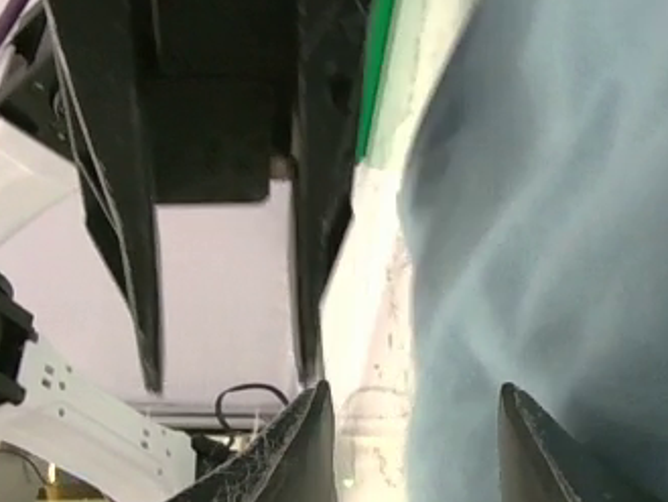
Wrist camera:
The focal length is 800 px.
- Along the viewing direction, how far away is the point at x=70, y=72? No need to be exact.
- ~22 centimeters
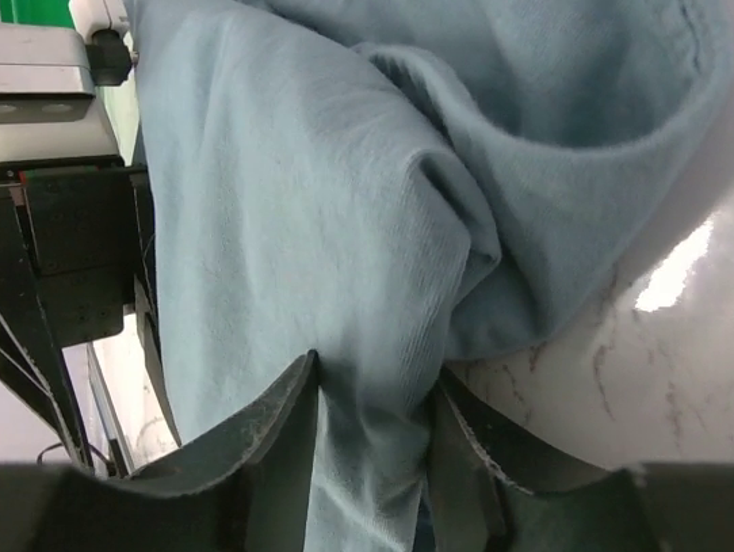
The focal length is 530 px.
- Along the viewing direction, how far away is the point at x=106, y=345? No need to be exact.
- ~70 centimeters
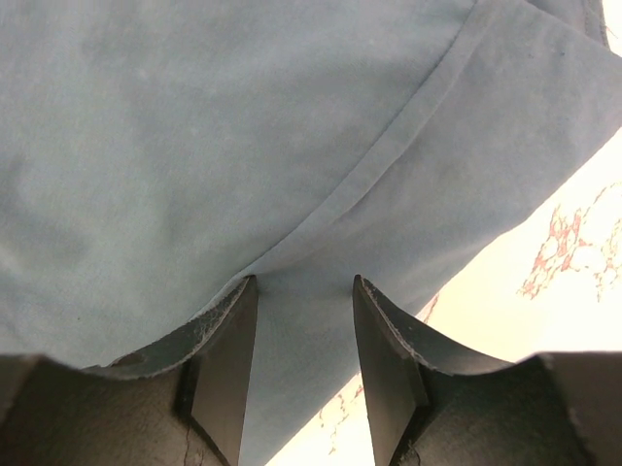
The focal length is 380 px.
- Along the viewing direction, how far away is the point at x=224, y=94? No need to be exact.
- ~14 centimeters
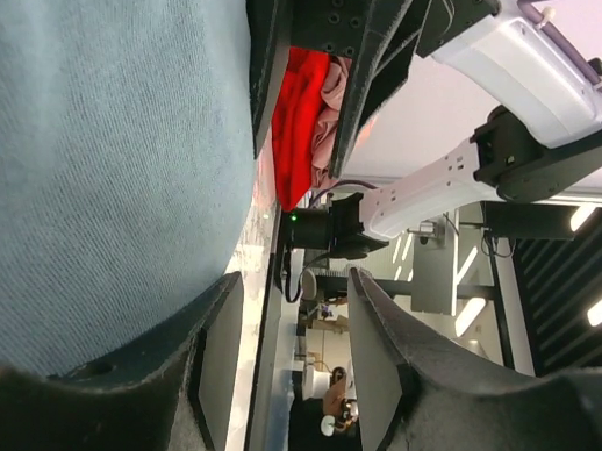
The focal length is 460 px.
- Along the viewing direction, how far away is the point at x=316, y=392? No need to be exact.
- ~118 centimeters
